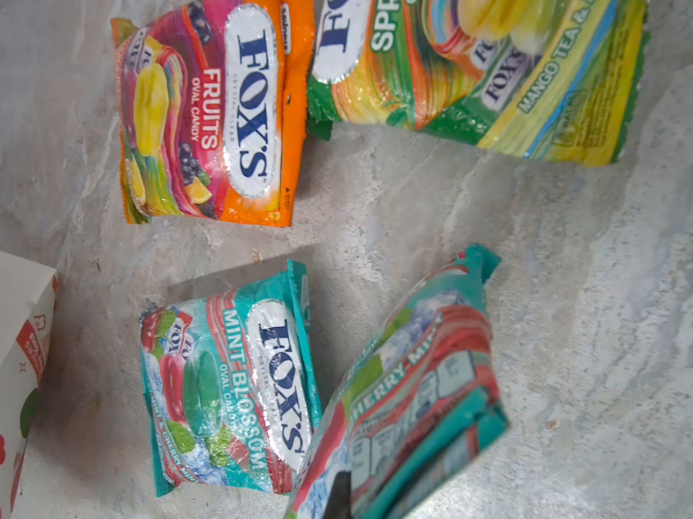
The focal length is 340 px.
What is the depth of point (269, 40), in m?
0.19
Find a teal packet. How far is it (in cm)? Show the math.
Location: (227, 366)
Edges: (221, 294), (240, 486)
Apparent span = √((240 − 221)² + (486 − 294)²) = 193 px
Physical span ≈ 11.7 cm
Depth = focal length × physical span / apparent span = 340 × 11.7 / 193 = 20.6 cm
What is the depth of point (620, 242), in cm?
15.8
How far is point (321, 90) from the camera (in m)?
0.18
